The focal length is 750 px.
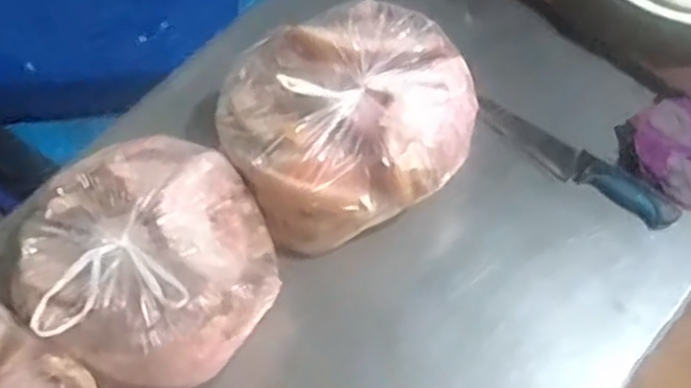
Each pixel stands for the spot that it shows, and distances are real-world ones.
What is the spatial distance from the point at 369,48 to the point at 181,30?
1.469 feet

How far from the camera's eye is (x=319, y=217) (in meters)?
0.718

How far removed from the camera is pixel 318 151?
2.321ft

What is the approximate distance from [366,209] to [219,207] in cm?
13.7

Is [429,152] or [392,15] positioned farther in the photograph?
[392,15]

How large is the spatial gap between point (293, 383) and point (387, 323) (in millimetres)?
121

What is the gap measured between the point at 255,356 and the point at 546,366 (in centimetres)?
28.7

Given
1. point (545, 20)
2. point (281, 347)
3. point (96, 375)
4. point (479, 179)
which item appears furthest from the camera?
point (545, 20)

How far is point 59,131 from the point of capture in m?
1.100

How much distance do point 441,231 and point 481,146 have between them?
0.110 m

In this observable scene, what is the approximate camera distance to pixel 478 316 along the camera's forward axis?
2.476ft

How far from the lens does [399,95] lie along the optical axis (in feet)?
2.345

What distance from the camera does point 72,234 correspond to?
2.190 feet

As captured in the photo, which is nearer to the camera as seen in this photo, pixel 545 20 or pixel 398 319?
pixel 398 319

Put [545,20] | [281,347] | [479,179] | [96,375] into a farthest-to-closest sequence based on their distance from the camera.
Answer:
[545,20], [479,179], [281,347], [96,375]

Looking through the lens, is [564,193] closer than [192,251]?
No

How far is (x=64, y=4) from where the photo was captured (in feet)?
3.940

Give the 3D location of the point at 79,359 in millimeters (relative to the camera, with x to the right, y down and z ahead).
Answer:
(-227, 144, 645)

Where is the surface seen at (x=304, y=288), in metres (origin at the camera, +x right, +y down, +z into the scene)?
(-0.041, 0.101, 0.781)

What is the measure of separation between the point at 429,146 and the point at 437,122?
0.030 meters

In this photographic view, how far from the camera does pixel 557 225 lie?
776mm

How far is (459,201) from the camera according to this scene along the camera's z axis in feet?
2.707

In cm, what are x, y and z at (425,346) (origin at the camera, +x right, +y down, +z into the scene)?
(8.2, 15.6, 74.3)
